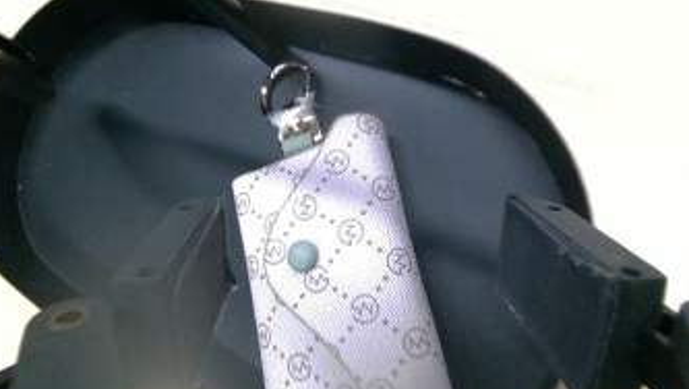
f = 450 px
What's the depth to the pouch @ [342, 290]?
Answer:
Maybe 142 mm.
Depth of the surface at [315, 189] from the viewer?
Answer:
I'd estimate 153 mm.
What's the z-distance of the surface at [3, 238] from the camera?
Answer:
Looks like 221 mm.
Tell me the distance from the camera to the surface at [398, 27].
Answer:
Maybe 149 mm.
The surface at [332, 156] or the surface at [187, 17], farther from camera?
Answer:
The surface at [187, 17] is further away.
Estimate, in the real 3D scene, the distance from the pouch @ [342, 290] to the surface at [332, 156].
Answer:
Estimated: 45 mm.
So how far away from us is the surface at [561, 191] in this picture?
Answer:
Roughly 147 mm.
